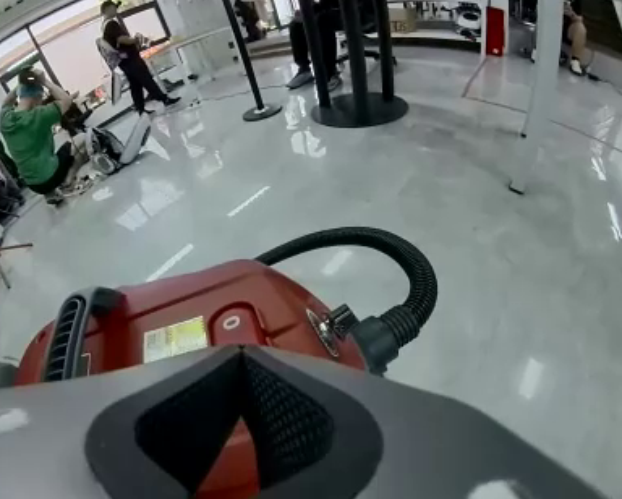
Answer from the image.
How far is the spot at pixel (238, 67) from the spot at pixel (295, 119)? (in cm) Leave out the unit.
327
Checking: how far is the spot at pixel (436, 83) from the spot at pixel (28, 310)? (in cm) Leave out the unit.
274
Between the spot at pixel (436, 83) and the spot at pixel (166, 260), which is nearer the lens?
spot at pixel (166, 260)
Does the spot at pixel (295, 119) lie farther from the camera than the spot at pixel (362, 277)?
yes
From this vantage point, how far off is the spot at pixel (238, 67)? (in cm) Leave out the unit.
340
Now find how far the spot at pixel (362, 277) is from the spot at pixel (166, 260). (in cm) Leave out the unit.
65
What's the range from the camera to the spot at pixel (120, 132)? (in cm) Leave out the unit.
241
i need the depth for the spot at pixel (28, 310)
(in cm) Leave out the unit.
65
